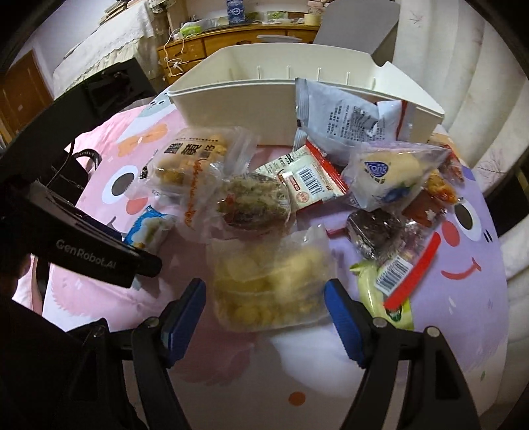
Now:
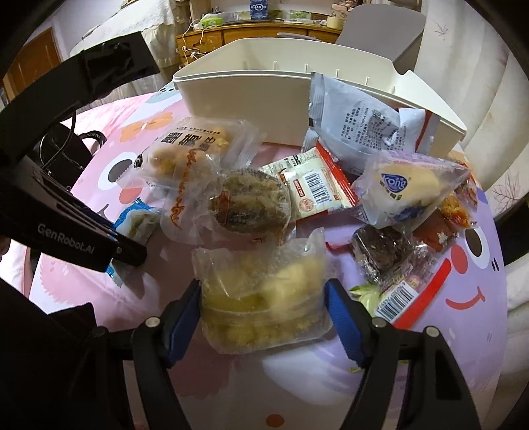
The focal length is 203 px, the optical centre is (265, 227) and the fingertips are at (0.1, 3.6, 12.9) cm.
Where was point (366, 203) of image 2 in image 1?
[355, 190]
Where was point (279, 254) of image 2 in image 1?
[282, 245]
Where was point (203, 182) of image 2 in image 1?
[210, 188]
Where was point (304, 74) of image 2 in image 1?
[288, 80]
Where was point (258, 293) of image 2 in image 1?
[265, 278]
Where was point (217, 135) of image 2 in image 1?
[216, 143]
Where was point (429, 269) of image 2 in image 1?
[421, 243]
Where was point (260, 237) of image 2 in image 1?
[265, 232]
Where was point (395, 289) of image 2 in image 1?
[390, 264]
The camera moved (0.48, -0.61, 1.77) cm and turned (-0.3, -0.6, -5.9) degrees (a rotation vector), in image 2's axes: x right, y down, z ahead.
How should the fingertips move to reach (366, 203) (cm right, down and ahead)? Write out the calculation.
In image 1: (355, 190)
Lens distortion: small
With the camera's turn undone = (355, 190) rotated by (0.3, 0.6, 5.9) degrees = (361, 198)
Disparity in x = 361 - 366 = -5 px, too small to triangulate
Estimated depth ≈ 13.2 cm
Right of the camera ≈ 7.2 cm
Down from the camera ≈ -1.7 cm
From the fingertips = (right, down, depth) - fingertips = (7.2, -1.7, 13.2) - (0.1, 3.6, 12.9) = (7.1, -5.3, 0.3) cm
Between the fingers? no
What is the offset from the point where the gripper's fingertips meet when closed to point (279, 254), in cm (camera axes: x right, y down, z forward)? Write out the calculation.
In image 1: (282, 245)
Lens distortion: small
With the camera's turn undone = (282, 245) rotated by (0.3, 0.6, 5.9) degrees = (282, 246)
Disparity in y = 246 - 254 = -8 px, too small to triangulate
Estimated depth ≈ 12.2 cm
Right of the camera = (x - centre x) * depth / focal length = (279 - 265) * 12.2 / 203 = 0.8 cm
Down from the camera = (y - centre y) * depth / focal length = (254 - 227) * 12.2 / 203 = 1.6 cm
From the fingertips = (right, down, depth) - fingertips = (0.8, 1.6, 12.2) - (0.1, 3.6, 12.9) = (0.7, -2.0, -0.7) cm
Between the fingers? no
